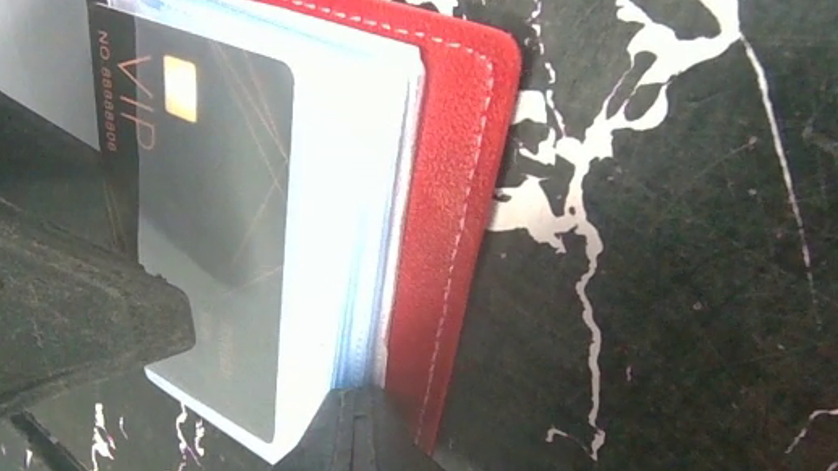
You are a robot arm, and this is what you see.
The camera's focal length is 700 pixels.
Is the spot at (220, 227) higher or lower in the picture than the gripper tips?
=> The spot at (220, 227) is higher in the picture.
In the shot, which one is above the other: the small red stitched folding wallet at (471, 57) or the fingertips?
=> In the shot, the small red stitched folding wallet at (471, 57) is above the fingertips.
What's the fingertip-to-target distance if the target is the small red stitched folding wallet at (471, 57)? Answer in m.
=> Close to 0.073 meters.
